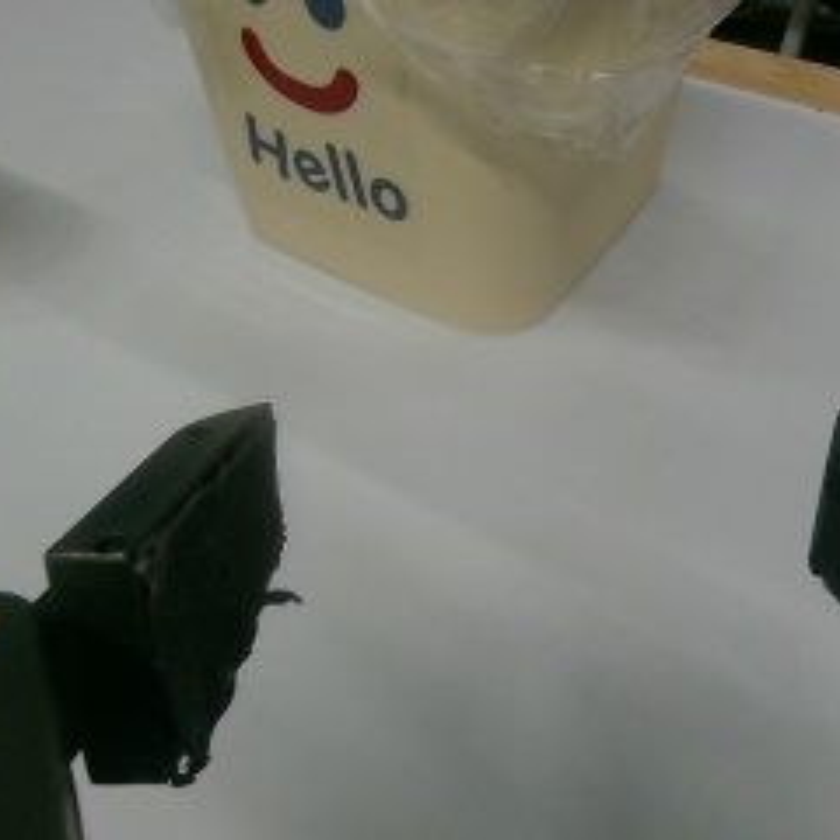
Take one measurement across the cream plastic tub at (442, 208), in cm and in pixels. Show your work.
Actual size ~ 15.9 cm
Opposite edges: (216, 114), (630, 220)
Size in the image = sqrt((630 - 216)**2 + (220 - 114)**2) = 427 px
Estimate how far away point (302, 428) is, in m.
0.251
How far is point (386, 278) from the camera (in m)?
0.273
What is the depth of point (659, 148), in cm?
30.7
